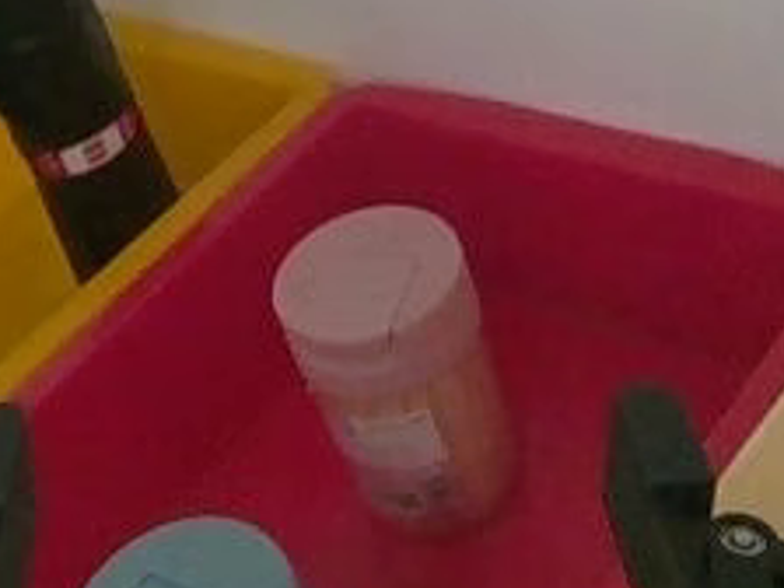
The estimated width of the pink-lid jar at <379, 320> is 4.3 cm.
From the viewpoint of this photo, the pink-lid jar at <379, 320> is 33.1 cm away.
